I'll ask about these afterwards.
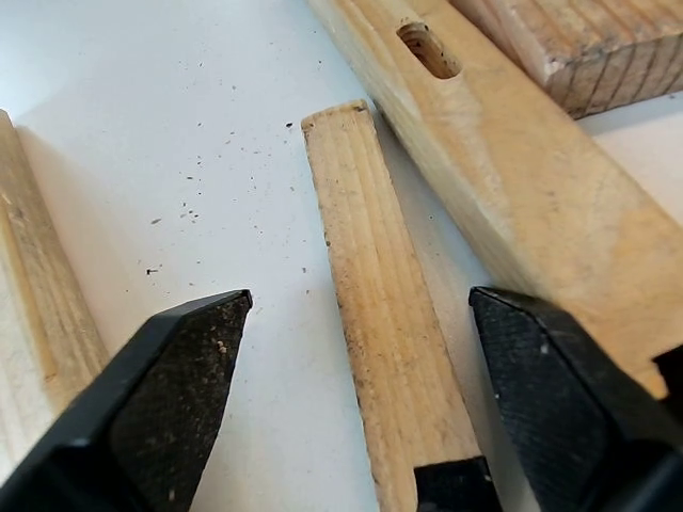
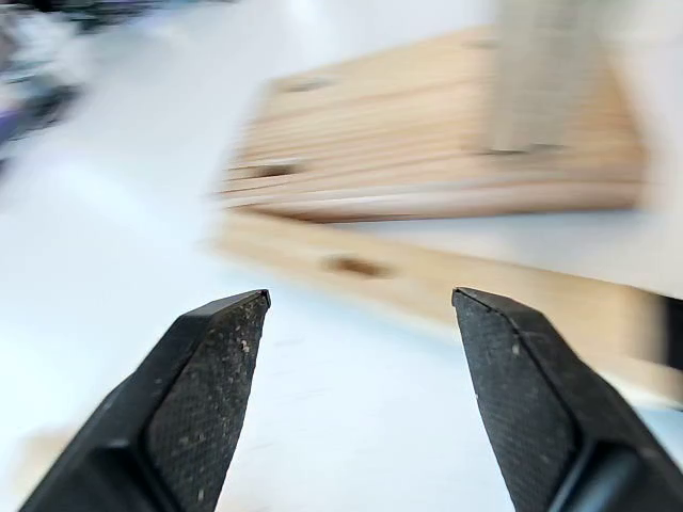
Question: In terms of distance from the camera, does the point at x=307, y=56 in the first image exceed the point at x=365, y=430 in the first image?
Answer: Yep

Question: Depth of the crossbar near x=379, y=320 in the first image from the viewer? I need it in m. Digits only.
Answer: 0.088

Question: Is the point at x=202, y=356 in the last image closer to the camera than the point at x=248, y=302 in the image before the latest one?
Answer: Yep

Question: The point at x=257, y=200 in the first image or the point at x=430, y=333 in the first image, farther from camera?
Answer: point at x=257, y=200 in the first image

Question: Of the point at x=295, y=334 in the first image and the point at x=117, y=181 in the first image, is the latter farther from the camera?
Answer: Yep

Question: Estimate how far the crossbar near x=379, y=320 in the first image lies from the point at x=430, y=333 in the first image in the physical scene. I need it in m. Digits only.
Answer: 0.014

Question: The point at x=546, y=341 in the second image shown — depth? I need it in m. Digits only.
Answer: 0.064

